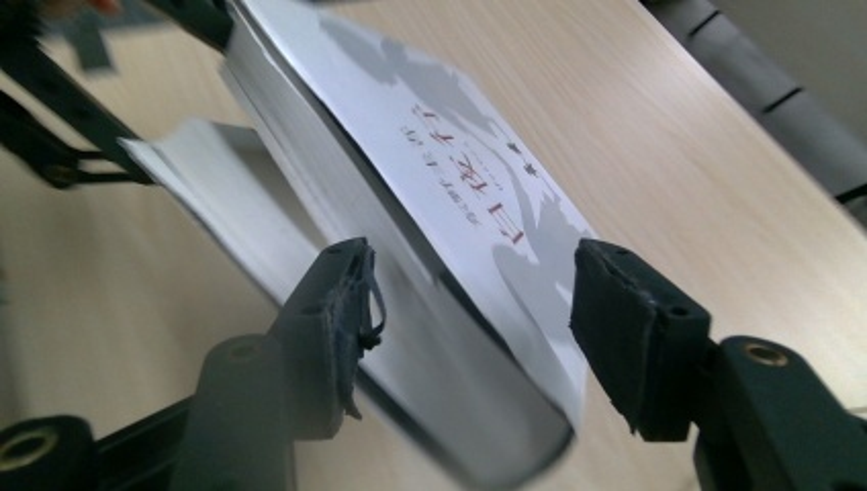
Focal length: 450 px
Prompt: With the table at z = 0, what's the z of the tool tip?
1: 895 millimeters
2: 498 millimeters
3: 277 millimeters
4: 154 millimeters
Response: 4

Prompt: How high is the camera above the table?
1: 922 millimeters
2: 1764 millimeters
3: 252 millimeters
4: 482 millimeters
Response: 3

